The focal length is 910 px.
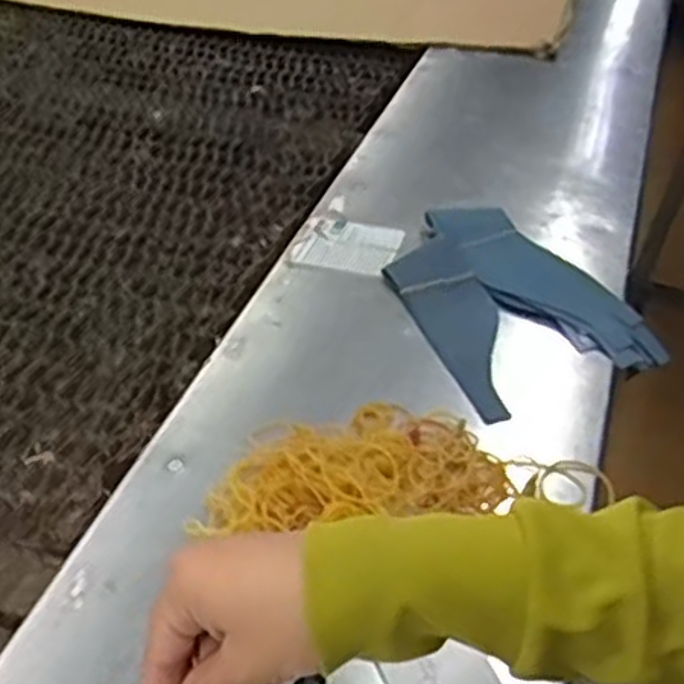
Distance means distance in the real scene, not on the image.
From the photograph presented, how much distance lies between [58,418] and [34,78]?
0.57 m

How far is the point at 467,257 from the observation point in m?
0.70

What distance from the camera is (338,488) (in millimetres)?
510

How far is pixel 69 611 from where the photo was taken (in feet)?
1.53

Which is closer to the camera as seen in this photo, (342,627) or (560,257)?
(342,627)

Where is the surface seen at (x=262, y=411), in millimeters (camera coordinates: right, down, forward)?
(-51, 44, 588)

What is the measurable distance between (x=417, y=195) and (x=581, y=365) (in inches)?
9.48

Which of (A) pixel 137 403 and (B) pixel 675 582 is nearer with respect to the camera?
(B) pixel 675 582

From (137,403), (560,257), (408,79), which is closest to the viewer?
(137,403)

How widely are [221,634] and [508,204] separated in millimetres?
527

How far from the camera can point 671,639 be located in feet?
1.12

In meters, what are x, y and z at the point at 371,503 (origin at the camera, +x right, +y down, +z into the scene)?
(0.016, 0.089, 0.507)

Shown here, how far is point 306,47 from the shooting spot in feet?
3.65

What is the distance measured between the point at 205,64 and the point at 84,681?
810 millimetres

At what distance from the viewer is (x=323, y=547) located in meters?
0.34

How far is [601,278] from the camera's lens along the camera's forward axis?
0.70 metres

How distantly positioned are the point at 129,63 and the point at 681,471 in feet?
4.13

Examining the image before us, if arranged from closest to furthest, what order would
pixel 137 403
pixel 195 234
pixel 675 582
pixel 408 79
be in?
pixel 675 582 < pixel 137 403 < pixel 195 234 < pixel 408 79

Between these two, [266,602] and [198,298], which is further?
[198,298]

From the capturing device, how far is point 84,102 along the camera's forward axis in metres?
1.00

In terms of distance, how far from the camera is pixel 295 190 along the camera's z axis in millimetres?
856

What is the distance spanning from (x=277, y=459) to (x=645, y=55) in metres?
0.76

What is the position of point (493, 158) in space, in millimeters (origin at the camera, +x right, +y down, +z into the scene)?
(141, -171, 847)
